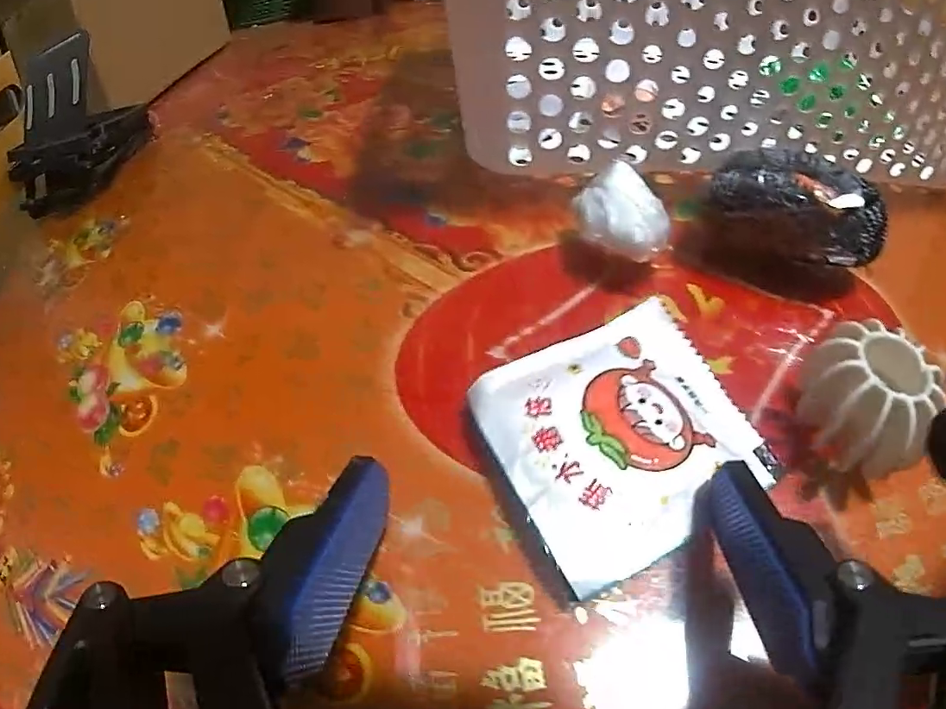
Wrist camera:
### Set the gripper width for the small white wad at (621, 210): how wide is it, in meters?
0.029 meters

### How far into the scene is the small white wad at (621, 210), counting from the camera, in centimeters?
17.0 centimeters

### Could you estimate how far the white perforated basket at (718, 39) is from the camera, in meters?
0.160 meters

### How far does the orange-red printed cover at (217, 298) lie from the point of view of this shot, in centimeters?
17.7 centimeters

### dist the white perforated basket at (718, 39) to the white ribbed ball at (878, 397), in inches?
5.1 inches

